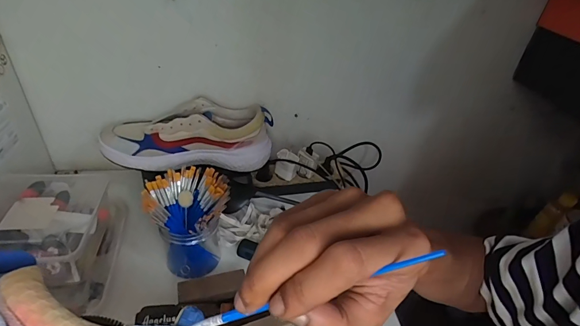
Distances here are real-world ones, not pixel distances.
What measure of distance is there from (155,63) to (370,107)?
525 millimetres

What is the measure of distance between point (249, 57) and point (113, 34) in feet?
0.782

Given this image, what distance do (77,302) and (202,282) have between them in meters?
0.165

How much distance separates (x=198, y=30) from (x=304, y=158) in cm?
30.0

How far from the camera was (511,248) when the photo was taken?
13.88 inches

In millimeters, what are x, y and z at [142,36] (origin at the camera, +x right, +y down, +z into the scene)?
(-260, -223, 591)

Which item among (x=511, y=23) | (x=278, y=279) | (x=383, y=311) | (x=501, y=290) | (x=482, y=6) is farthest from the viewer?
(x=511, y=23)

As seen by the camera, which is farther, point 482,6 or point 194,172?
point 482,6

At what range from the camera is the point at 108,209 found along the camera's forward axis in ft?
1.870

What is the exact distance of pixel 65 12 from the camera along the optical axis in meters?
0.556

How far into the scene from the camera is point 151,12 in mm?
565

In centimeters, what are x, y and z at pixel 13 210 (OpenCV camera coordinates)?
(-38.1, 6.5, 46.4)

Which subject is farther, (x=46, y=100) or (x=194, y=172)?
(x=46, y=100)

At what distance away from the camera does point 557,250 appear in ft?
0.965

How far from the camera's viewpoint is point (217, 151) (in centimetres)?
59.9

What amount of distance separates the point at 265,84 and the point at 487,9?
458mm

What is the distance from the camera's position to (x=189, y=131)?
56.8 centimetres

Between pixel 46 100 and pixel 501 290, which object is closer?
pixel 501 290

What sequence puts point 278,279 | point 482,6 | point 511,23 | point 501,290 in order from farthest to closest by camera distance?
point 511,23 > point 482,6 > point 501,290 > point 278,279

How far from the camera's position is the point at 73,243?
1.624 ft

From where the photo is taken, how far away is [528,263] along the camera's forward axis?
0.315m

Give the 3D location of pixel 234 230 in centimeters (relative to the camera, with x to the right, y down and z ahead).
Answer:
(-9.9, 12.0, 60.0)

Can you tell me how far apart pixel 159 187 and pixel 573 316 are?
478 millimetres
